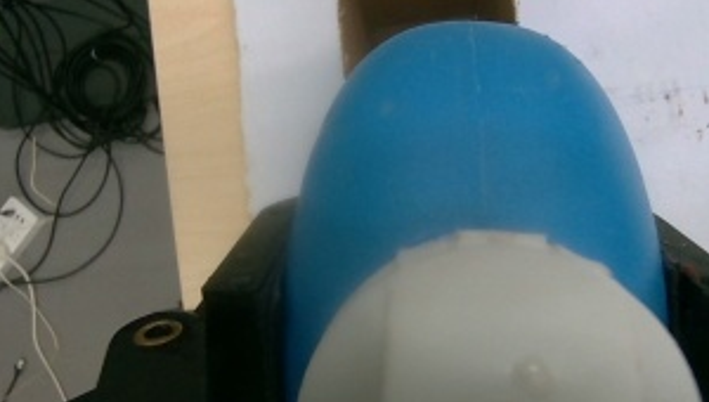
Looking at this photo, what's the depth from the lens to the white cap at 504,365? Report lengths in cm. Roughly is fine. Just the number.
5
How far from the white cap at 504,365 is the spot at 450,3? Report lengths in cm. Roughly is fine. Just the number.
39
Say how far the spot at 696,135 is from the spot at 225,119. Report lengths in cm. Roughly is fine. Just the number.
42
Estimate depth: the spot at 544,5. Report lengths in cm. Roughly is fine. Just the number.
43
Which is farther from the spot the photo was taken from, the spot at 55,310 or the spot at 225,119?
spot at 55,310
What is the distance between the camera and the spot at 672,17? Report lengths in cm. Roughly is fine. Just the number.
41
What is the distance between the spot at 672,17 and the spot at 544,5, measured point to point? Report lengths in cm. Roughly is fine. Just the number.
11
